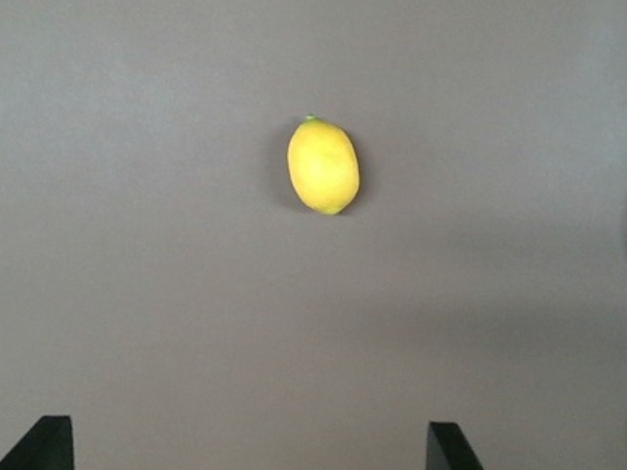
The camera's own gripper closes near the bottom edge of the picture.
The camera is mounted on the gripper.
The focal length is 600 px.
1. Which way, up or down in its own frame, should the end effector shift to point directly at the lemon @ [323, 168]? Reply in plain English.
To aim directly at the lemon @ [323, 168], the end effector must shift, in its own frame, up.
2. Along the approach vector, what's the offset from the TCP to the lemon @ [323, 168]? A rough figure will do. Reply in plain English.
The approach-axis offset between the TCP and the lemon @ [323, 168] is 38 centimeters.
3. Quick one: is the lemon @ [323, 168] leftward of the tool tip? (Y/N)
N
